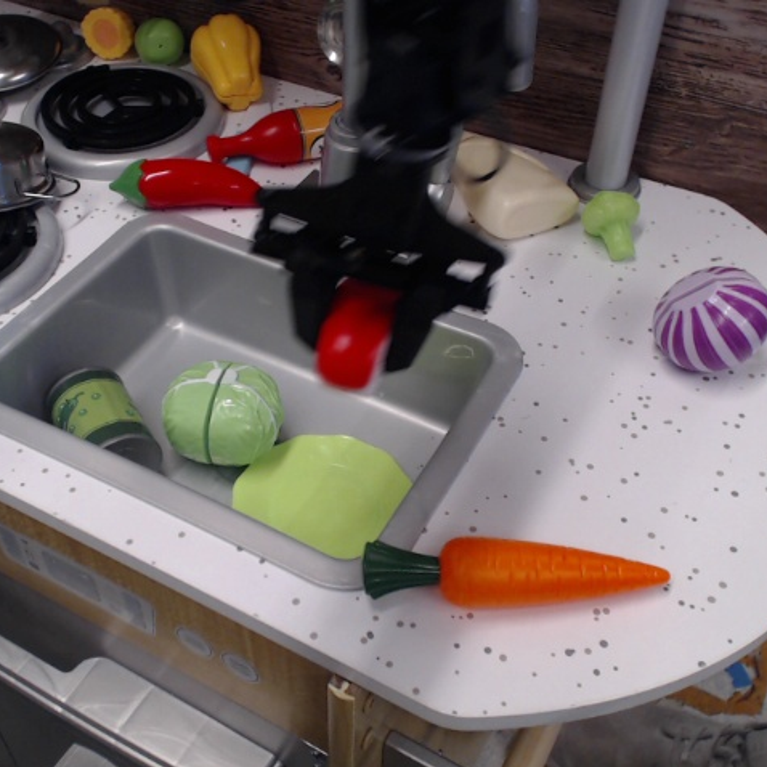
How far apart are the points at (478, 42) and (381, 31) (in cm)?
3.6
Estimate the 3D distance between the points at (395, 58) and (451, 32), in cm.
2.3
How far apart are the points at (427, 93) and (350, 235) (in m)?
0.070
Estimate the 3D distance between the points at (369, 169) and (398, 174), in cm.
1.1
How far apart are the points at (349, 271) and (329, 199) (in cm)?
3.0
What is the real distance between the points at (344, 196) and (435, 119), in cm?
6.8
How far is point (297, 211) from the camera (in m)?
0.379
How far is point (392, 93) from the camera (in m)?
0.330
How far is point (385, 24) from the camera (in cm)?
32.6
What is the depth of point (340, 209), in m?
0.384
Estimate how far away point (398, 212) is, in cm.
36.2
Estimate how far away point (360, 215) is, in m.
0.366
